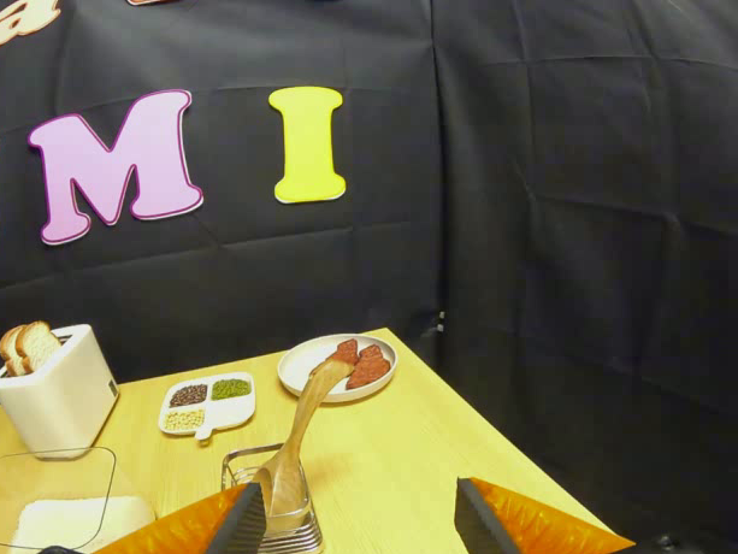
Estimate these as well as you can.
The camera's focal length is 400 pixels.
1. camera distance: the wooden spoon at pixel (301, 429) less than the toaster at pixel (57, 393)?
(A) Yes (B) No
A
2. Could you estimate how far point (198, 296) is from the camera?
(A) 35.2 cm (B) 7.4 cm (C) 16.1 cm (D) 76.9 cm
D
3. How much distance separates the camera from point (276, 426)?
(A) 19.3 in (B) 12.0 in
A
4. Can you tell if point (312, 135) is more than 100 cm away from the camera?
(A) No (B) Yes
A
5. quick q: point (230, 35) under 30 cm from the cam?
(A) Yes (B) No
B
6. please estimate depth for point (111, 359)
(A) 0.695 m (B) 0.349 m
A
